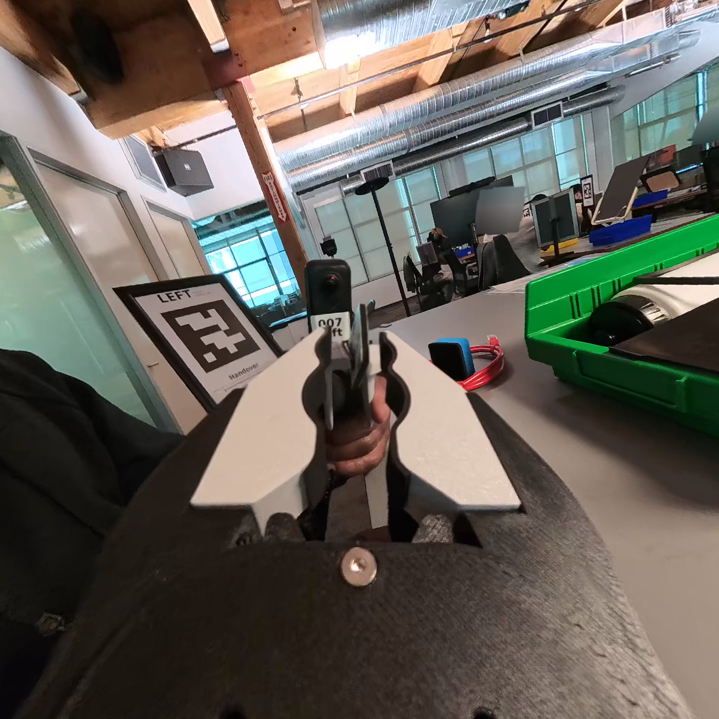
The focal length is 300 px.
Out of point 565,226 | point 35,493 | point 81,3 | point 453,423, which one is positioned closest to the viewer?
point 453,423

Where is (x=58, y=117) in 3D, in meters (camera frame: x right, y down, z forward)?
(-2.219, -1.782, 2.224)

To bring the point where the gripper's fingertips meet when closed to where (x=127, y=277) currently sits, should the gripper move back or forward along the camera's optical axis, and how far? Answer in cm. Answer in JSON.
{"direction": "forward", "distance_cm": 233.5}

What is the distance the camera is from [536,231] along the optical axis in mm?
2071

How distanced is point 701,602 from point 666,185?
577.5cm

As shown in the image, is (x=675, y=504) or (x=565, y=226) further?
(x=565, y=226)

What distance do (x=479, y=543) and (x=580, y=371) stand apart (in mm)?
249

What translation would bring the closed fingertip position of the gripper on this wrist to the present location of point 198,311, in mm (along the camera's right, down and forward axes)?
(-349, -90, 505)

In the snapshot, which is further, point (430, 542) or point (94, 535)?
point (94, 535)

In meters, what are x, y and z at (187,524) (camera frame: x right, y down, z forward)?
(-0.034, 0.033, 0.060)

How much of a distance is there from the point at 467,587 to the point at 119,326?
265.7 cm

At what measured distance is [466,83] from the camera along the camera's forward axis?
4.047 metres

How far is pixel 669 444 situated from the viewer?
0.635 ft

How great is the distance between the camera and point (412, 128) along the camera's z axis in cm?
457.6

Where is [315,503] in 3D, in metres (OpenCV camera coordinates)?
(-0.011, 0.037, 0.078)

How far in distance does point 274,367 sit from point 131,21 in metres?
3.939

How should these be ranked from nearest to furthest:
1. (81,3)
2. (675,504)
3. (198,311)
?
(675,504) → (198,311) → (81,3)

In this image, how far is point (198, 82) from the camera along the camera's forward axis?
2576 millimetres

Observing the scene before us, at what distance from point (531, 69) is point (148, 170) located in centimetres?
502.8

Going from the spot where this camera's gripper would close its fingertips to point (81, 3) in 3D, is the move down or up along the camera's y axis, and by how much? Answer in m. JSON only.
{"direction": "up", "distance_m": 2.538}

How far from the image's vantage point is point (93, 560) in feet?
0.748

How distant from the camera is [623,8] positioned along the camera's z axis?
3972 millimetres

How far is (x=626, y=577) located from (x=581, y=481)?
6.0cm

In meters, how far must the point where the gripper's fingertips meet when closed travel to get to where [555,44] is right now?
6.238

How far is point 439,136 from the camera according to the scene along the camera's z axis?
4.841 metres

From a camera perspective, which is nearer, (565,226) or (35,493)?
(35,493)

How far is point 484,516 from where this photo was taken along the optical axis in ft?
0.208
